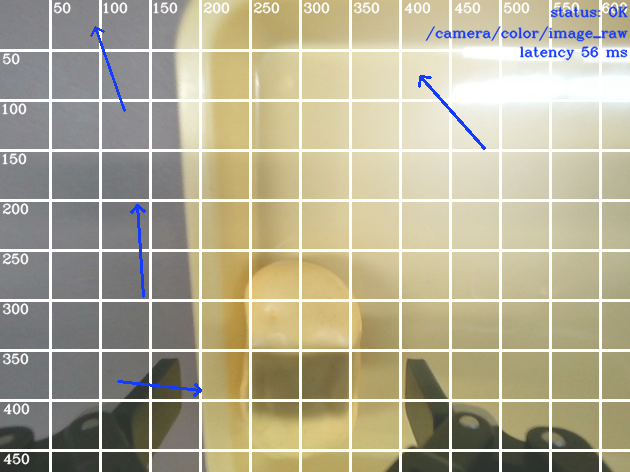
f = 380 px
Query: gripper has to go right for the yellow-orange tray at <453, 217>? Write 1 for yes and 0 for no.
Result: 1
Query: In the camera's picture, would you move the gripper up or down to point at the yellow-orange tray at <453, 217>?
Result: That's a move up.
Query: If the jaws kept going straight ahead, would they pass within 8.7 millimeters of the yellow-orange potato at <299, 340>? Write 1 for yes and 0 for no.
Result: 0
